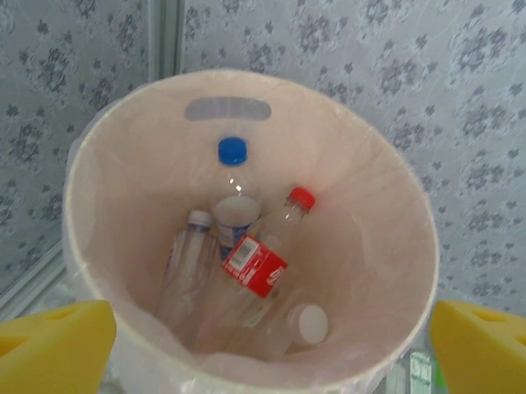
Q: which way to slide the bin at column 374, row 206 so it lines up with the gripper, left or right in the photo?
A: left
Q: In the image, should the blue cap at column 232, row 151 move up or down to reach the red label at column 256, row 264?
A: down
Q: For the white cap at column 311, row 322 to end up at the blue cap at column 232, row 151, does it shift right or left?
A: left
Q: To bring the bin at column 374, row 206 to the red label at column 256, row 264, should the robot move it toward the left or the right side of the image?
A: left
